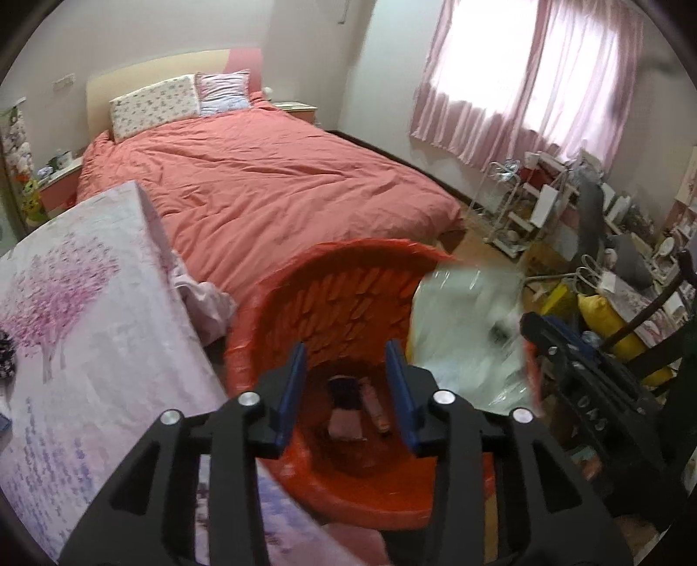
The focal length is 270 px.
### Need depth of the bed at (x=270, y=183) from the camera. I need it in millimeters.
I'd say 868 millimeters.

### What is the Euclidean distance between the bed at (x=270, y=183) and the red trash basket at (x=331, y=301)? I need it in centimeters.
Estimated: 71.9 centimeters.

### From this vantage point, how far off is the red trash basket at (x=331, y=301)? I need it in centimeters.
30.7 centimeters, roughly.

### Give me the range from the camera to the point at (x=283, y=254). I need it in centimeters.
That's 62.6 centimeters.

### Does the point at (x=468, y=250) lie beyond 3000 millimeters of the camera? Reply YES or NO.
NO

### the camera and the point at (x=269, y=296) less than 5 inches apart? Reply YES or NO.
NO

